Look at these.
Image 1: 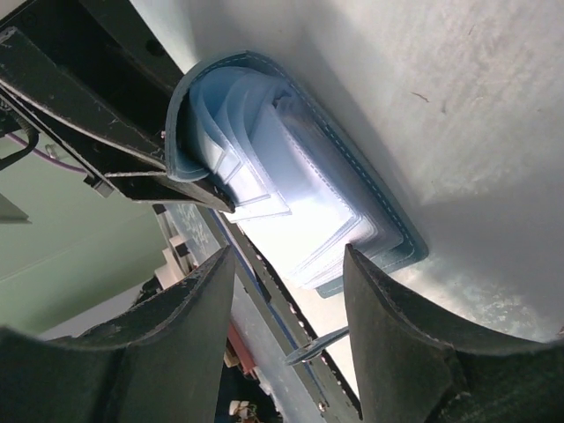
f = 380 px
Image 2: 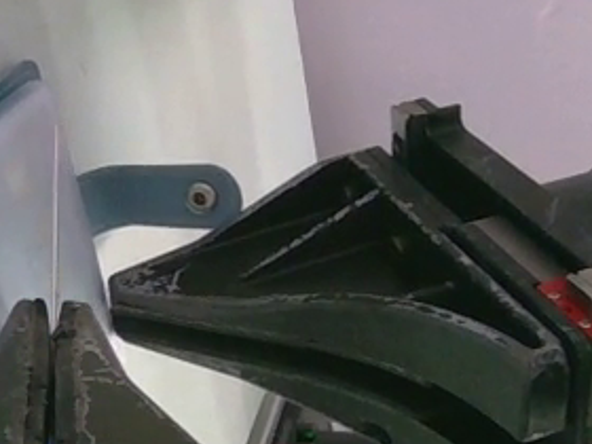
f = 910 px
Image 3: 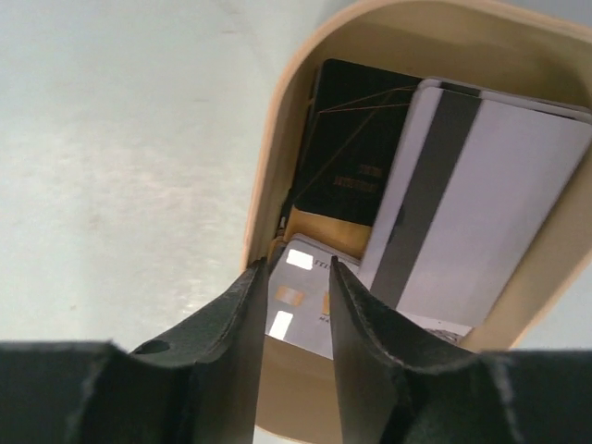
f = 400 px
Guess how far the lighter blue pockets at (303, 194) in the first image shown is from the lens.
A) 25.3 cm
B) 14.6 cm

B)

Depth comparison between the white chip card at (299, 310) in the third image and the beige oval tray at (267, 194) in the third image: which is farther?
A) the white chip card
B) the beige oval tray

A)

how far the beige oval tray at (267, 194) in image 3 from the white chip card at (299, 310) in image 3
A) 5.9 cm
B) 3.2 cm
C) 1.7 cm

A)

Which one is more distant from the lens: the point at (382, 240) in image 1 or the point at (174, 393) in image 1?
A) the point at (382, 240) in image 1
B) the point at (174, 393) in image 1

A)

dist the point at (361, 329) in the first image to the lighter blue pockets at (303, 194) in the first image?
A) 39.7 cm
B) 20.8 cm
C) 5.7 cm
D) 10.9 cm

C)

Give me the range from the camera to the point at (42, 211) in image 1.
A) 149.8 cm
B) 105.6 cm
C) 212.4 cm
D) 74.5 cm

A)

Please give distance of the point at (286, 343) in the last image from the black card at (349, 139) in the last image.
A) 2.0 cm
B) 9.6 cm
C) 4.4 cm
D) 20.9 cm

B)

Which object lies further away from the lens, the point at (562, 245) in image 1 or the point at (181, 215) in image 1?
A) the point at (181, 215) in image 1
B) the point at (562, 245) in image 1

A)

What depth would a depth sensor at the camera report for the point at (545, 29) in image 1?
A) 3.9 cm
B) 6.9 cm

B)

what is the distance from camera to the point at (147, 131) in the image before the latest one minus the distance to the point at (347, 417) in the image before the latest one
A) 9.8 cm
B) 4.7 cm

A)

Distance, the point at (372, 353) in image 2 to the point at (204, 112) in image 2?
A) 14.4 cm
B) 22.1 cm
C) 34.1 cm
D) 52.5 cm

B)

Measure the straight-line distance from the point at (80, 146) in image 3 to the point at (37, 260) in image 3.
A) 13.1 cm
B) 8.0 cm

B)

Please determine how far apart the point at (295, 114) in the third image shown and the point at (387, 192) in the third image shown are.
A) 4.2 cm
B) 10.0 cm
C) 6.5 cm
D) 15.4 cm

A)

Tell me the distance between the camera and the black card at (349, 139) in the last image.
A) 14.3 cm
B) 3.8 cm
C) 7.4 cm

A)

